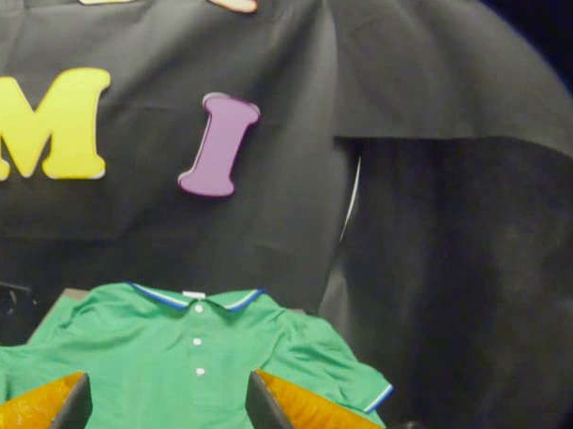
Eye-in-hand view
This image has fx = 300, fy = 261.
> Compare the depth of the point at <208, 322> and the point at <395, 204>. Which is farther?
The point at <395, 204> is more distant.
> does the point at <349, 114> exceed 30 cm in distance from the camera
yes
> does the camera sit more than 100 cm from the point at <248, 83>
no
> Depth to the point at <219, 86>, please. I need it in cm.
About 68.1 cm from the camera.
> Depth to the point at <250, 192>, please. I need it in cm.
Maybe 78.4 cm.
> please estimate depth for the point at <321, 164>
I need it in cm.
The point at <321, 164> sits about 77.9 cm away.
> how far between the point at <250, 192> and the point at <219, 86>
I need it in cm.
32.4 cm or so.
